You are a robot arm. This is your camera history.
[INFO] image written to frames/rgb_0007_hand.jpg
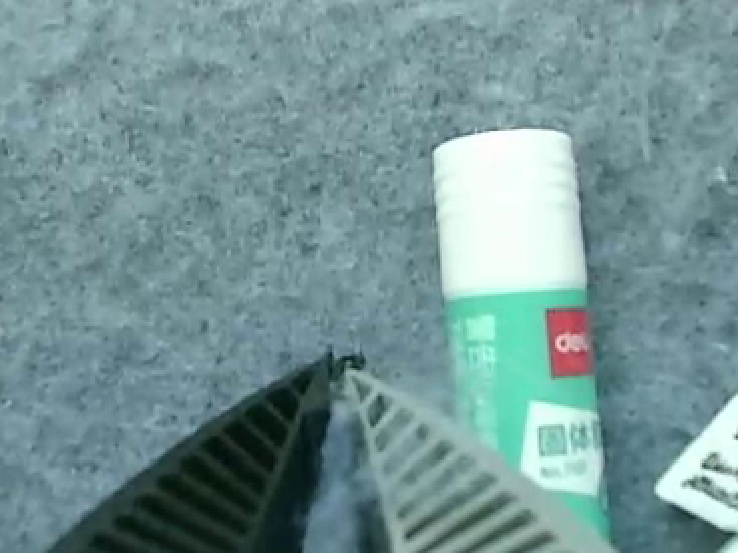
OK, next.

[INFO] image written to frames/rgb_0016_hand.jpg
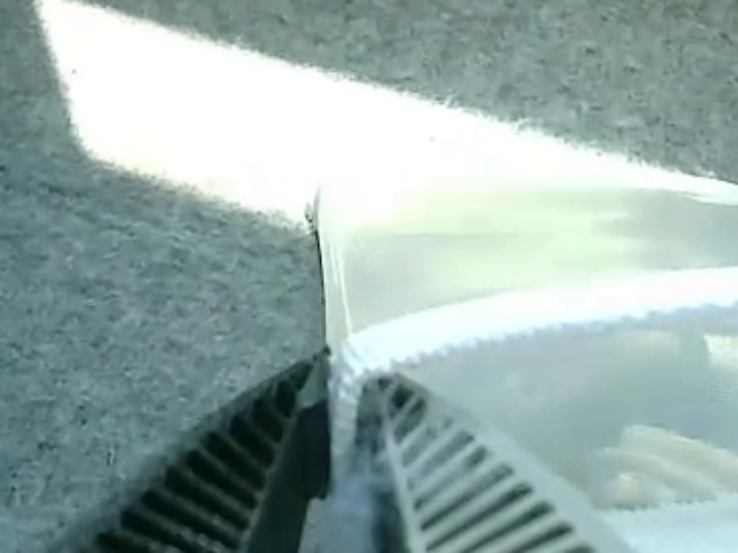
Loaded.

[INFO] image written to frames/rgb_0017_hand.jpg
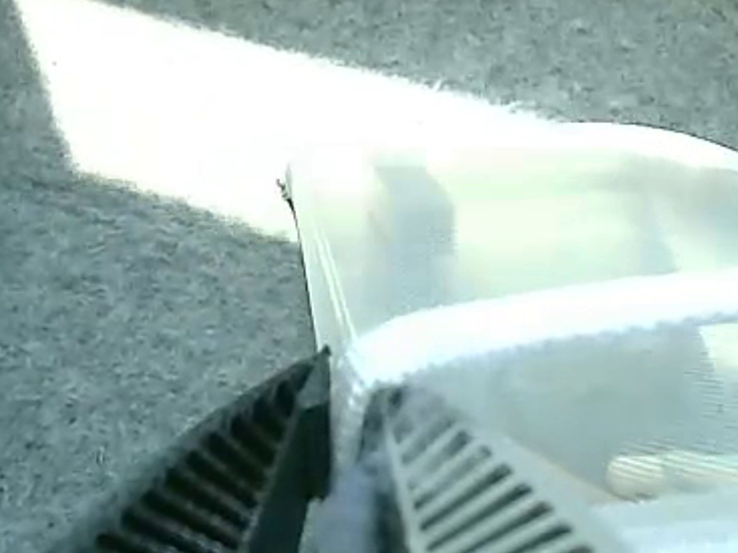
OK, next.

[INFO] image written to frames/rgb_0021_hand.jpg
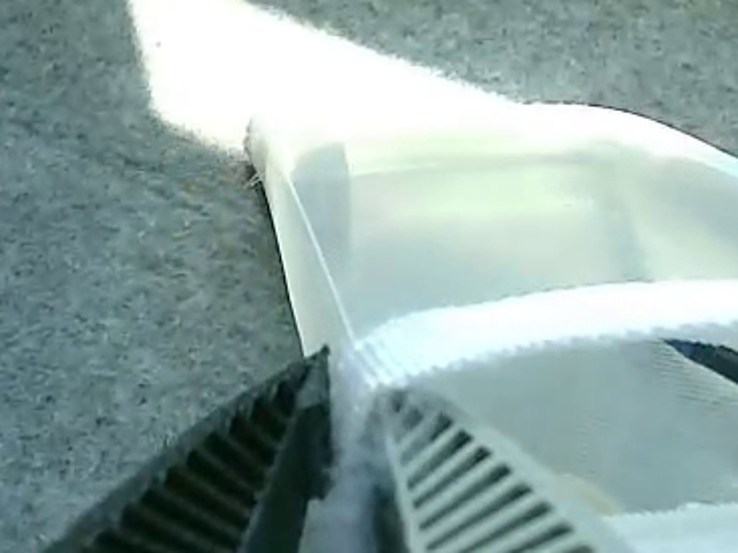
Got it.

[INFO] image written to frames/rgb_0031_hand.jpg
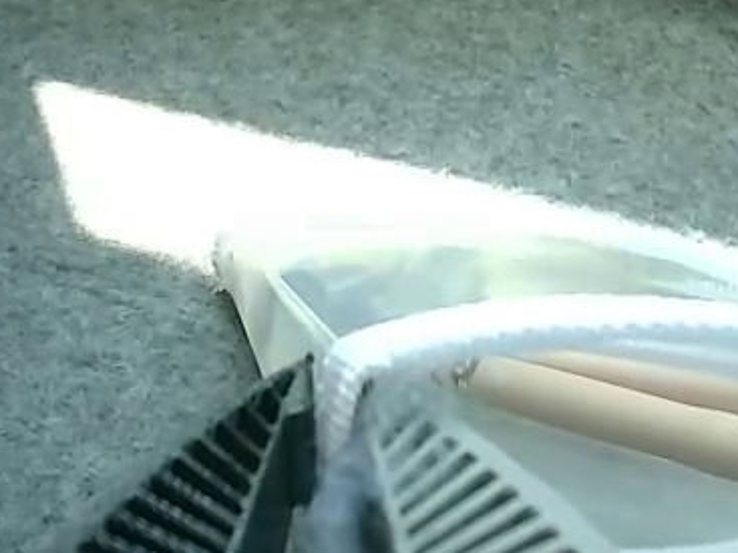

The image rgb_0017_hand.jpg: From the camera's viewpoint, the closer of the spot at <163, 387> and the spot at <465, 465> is the spot at <465, 465>.
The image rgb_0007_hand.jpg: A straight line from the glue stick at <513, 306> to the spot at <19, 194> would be 85 mm long.
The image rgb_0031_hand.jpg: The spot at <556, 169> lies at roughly 347 mm from the camera.
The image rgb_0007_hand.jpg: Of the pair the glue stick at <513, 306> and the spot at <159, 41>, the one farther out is the spot at <159, 41>.
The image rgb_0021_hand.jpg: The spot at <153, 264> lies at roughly 289 mm from the camera.
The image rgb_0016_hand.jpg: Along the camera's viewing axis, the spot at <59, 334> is 289 mm out.
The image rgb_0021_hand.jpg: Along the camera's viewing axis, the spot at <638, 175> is 300 mm out.
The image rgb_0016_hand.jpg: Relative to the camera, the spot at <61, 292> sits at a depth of 294 mm.
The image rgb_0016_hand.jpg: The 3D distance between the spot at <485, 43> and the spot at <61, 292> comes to 177 mm.
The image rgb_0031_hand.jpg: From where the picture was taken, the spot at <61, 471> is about 280 mm away.
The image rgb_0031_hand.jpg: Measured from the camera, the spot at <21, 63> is 354 mm away.
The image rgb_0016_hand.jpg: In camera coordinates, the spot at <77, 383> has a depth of 284 mm.
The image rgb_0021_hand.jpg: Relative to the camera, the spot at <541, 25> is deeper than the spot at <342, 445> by 202 mm.
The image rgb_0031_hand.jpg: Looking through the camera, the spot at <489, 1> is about 387 mm away.
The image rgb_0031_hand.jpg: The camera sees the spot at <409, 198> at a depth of 336 mm.
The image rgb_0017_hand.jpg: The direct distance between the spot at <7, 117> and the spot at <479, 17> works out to 171 mm.
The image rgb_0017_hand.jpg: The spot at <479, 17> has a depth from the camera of 333 mm.
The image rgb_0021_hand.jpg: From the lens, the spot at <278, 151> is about 298 mm away.
